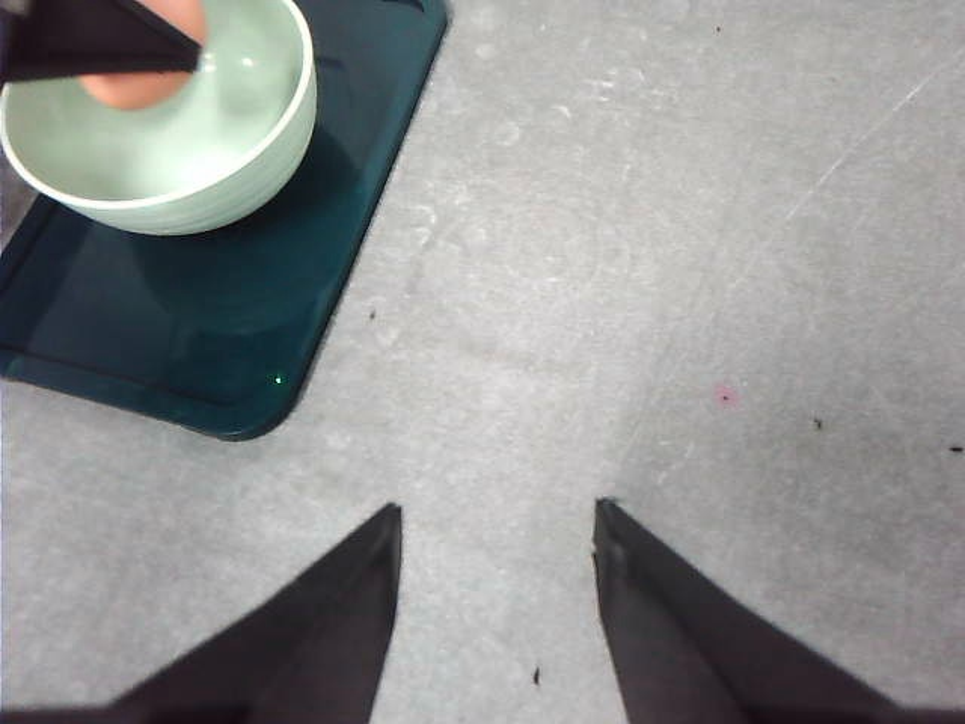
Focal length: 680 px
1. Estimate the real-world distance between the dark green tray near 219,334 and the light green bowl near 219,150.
Straight line: 0.100 meters.
